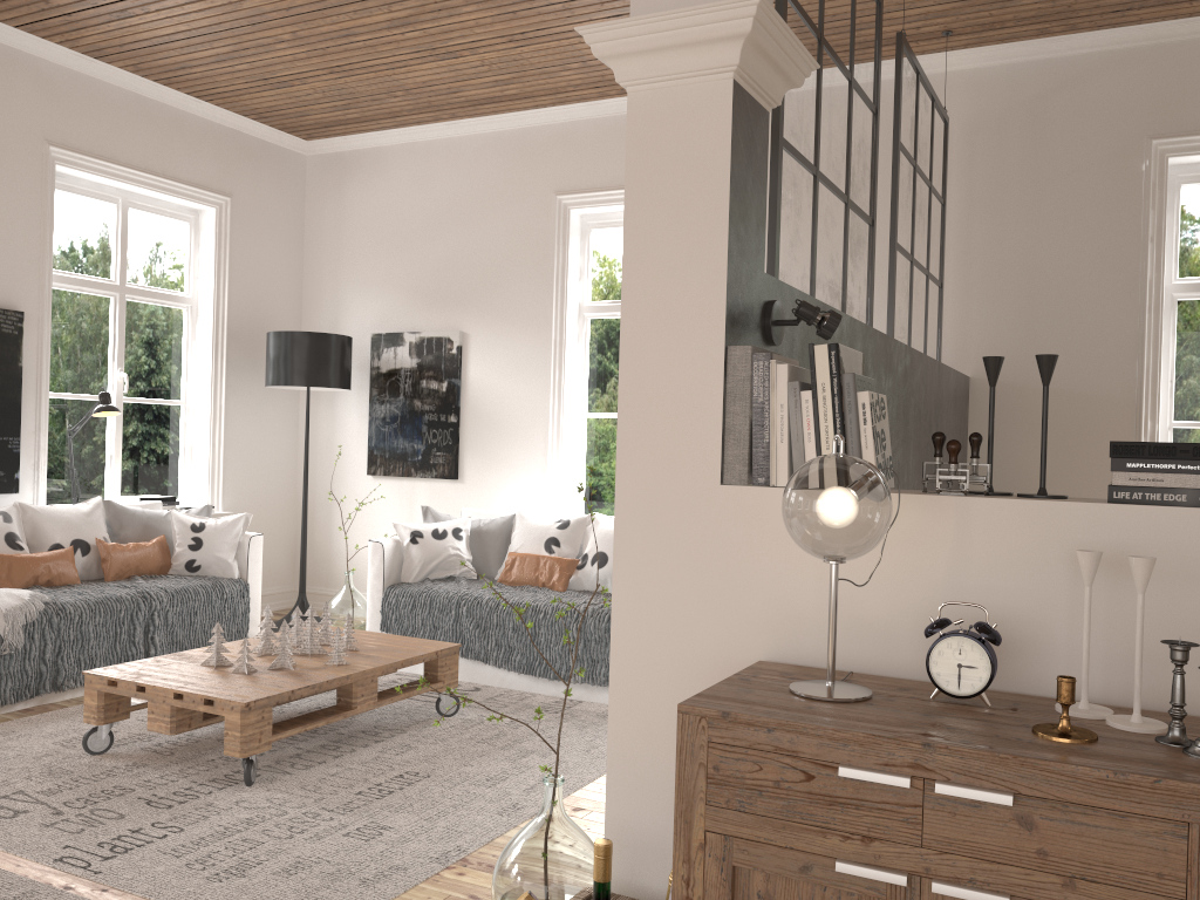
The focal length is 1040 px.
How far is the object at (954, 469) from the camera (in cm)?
188.6
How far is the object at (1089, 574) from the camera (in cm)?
164.7
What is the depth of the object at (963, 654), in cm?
168.6
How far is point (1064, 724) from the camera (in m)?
1.466
